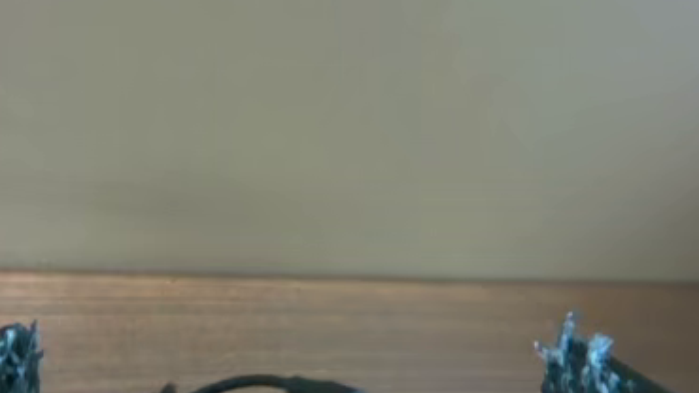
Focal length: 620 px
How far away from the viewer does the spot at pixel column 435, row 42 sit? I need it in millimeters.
Around 358mm.

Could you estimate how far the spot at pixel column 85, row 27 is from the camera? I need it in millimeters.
Around 282mm.

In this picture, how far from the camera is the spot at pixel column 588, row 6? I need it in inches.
Around 14.7in.

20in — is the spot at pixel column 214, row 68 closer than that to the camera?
Yes.

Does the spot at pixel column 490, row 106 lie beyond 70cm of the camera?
No.

